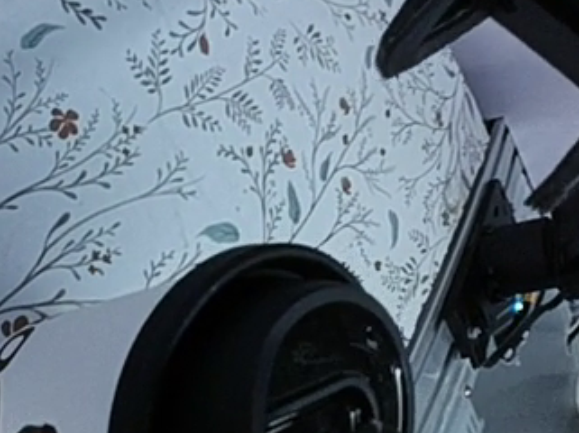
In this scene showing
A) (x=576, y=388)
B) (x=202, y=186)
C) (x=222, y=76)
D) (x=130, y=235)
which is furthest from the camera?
(x=576, y=388)

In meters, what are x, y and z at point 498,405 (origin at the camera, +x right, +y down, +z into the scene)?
(0.189, 0.170, 0.517)

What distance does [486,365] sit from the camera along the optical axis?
1.632ft

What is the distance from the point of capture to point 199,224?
0.283 m

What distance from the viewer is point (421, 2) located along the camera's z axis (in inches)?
6.07

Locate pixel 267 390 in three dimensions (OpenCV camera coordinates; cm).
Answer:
(-0.3, 3.2, 11.1)

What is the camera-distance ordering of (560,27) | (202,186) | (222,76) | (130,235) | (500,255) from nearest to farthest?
(560,27), (130,235), (202,186), (222,76), (500,255)

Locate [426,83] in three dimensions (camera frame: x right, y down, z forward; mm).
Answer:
(123, -114, 526)

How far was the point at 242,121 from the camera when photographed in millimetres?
321

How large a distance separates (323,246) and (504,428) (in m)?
0.302

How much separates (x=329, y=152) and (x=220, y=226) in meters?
0.111

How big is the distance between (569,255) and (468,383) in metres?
0.127

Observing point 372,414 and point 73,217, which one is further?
point 73,217

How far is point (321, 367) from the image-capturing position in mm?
132

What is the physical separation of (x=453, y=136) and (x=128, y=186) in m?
0.373

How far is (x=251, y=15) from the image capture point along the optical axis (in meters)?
0.348

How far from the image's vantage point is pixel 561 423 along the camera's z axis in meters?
0.667

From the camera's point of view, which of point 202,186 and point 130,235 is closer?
point 130,235

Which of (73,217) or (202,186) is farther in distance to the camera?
(202,186)

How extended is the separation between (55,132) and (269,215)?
128mm

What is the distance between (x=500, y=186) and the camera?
596mm

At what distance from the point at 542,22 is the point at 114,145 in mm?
177

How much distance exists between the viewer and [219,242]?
291 millimetres
